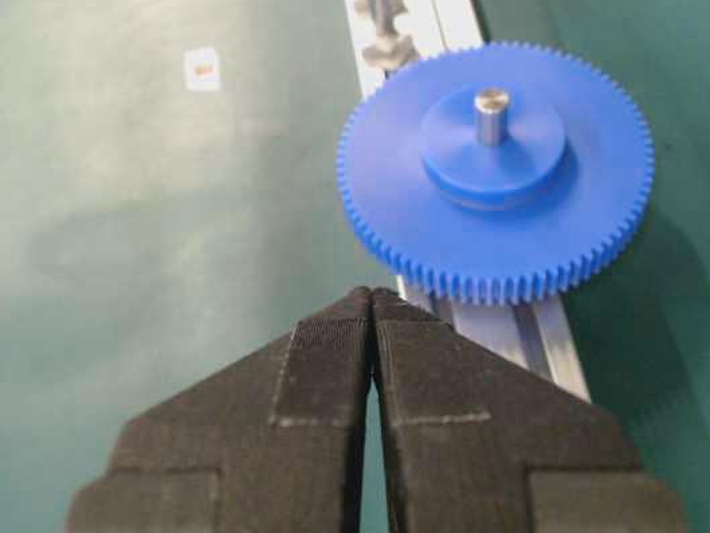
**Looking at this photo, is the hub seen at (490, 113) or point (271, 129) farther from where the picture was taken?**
Point (271, 129).

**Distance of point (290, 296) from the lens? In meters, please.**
0.370 m.

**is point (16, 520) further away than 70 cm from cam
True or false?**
False.

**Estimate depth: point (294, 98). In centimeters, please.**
43.4 cm.

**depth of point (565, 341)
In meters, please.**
0.323 m.

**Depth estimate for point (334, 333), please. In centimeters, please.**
12.7 cm.

